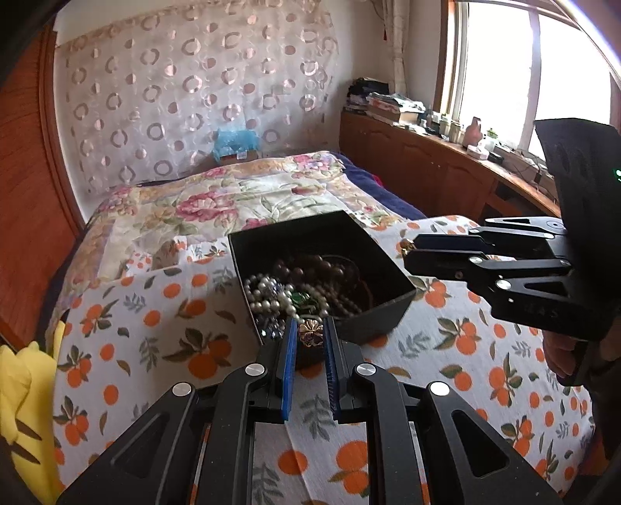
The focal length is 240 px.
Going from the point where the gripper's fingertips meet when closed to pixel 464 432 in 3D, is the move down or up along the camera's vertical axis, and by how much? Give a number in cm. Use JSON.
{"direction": "down", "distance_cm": 1.7}

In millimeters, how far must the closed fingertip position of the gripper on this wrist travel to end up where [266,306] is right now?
70

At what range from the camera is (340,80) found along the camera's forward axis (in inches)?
64.12

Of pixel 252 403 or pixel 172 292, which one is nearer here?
pixel 252 403

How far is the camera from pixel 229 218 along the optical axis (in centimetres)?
83.8

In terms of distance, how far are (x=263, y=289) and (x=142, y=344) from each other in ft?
0.449

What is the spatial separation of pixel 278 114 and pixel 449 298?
1953 mm

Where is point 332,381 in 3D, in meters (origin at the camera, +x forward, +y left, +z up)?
(0.077, -0.008, -0.041)

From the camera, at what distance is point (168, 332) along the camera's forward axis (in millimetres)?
195

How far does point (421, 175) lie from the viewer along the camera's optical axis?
1.357 m

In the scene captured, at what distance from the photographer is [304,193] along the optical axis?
1.001m

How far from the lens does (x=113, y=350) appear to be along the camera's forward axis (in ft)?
0.554

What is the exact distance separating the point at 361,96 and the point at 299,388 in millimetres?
2153

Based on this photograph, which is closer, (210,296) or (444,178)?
(210,296)

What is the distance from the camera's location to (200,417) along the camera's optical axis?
0.198 ft

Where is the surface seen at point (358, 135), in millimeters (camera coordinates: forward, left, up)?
(1783, -407, 1088)

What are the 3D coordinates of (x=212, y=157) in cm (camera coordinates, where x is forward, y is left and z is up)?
(167.5, 79.2, 86.7)

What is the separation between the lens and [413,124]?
142.0cm

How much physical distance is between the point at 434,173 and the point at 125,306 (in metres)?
1.563

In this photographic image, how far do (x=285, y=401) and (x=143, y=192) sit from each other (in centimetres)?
131.3

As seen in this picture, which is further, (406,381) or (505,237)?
(406,381)

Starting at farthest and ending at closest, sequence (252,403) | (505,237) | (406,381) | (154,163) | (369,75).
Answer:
1. (369,75)
2. (154,163)
3. (406,381)
4. (505,237)
5. (252,403)

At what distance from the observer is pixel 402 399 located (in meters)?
0.062

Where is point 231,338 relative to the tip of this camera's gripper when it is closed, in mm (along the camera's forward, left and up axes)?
(68, 71, -32)

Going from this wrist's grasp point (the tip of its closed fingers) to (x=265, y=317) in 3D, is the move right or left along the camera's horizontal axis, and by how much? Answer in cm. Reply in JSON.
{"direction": "left", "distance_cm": 3.7}

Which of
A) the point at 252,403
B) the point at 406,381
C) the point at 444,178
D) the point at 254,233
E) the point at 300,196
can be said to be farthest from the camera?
the point at 444,178

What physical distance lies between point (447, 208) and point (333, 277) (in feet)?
4.472
